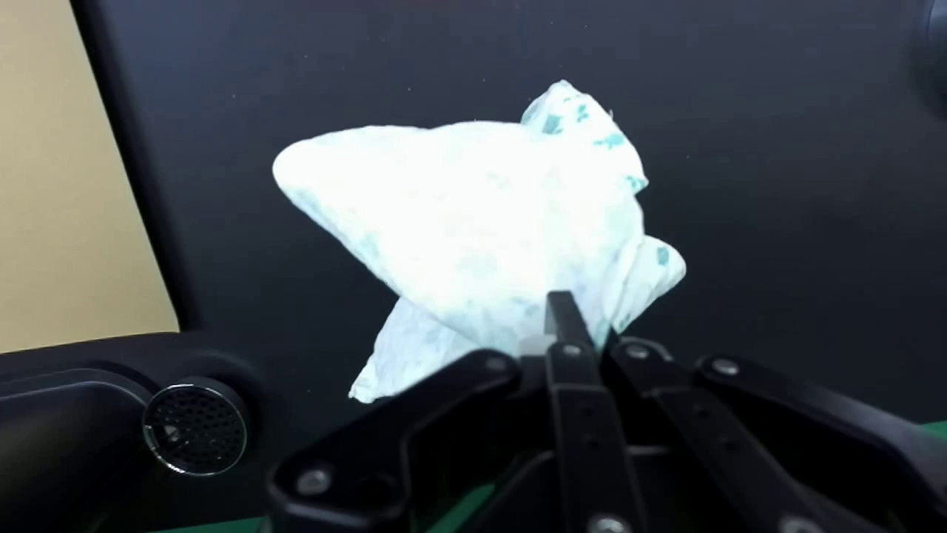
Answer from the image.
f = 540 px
**distance camera the round perforated tray at (196, 426)
(Unit: m)**
0.479 m, roughly.

**Let's figure out how wide the round perforated tray at (196, 426) is. (Unit: m)**
Looks like 0.095 m.

